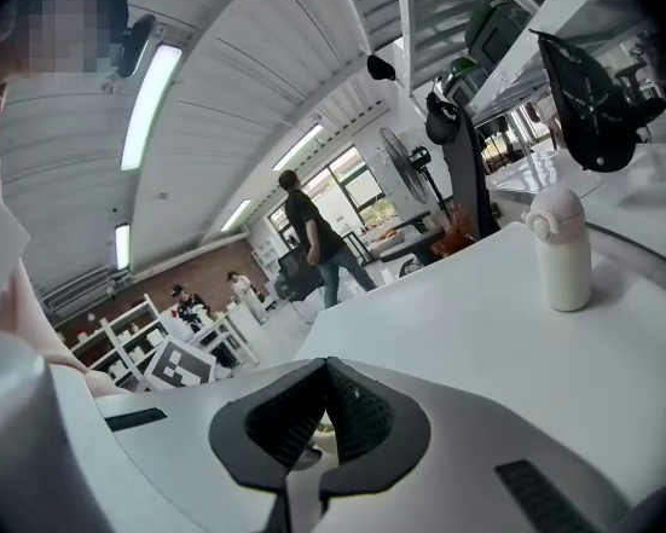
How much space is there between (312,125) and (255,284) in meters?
4.262

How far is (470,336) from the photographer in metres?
0.210

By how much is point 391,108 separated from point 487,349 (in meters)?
4.847

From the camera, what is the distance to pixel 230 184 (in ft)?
10.592

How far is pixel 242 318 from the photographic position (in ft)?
11.705

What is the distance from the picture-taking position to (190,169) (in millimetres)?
2145

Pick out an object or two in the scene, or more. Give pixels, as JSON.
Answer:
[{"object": "bottle", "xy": [560, 250]}]

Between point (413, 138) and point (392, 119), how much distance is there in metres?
0.705

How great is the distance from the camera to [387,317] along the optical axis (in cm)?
38.3

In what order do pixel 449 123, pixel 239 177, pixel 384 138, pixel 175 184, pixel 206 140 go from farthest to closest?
pixel 239 177
pixel 175 184
pixel 206 140
pixel 384 138
pixel 449 123

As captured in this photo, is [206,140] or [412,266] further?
[206,140]

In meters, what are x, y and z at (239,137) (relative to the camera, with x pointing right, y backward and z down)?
(-1.390, -2.252, -1.974)

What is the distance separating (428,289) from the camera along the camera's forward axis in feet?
1.248

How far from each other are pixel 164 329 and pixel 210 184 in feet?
9.646

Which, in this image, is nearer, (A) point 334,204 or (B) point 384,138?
(B) point 384,138

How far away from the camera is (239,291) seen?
13.579 ft

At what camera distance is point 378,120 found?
344.7 centimetres

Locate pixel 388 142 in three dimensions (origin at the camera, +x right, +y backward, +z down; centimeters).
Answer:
(48.2, -137.2, -106.8)
